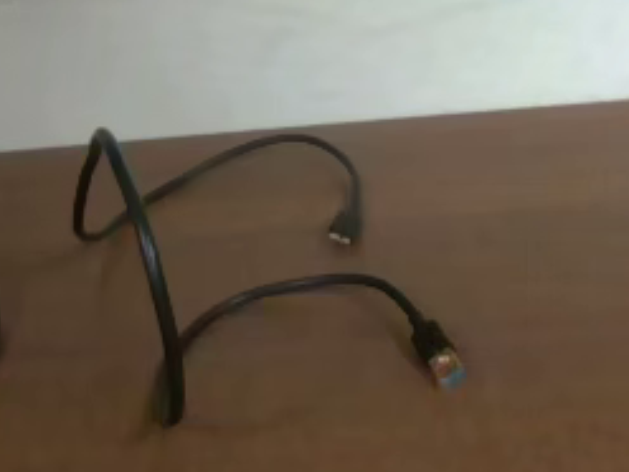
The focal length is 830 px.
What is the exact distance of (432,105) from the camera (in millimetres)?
615

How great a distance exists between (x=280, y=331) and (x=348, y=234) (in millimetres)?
91

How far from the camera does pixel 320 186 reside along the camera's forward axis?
1.765 feet

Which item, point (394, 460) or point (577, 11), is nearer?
point (394, 460)

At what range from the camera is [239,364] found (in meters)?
0.393

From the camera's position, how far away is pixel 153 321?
43.2 cm

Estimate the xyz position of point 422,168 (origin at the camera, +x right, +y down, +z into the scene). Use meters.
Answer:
(0.072, -0.045, 0.543)

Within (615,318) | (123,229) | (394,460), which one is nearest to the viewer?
(394,460)

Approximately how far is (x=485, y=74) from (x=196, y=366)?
1.081 feet

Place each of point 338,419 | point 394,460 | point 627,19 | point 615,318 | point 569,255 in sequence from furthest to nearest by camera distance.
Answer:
point 627,19
point 569,255
point 615,318
point 338,419
point 394,460

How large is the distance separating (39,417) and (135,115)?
308 millimetres

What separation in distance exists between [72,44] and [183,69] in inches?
3.24

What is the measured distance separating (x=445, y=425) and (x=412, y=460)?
0.024 m

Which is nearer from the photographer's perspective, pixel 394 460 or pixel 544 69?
pixel 394 460

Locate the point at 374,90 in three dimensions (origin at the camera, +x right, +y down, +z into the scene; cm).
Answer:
(4.5, -10.9, 61.2)

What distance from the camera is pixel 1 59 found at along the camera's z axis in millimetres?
616

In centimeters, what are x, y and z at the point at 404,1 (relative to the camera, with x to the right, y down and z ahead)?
(6.4, -16.6, 57.8)

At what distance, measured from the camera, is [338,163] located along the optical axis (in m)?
0.564

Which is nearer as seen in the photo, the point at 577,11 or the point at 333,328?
the point at 333,328

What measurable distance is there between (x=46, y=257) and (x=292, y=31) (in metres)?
0.235

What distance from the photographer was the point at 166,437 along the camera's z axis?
0.356 metres

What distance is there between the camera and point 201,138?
0.630 metres

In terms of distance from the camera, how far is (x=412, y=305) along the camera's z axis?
0.399 meters
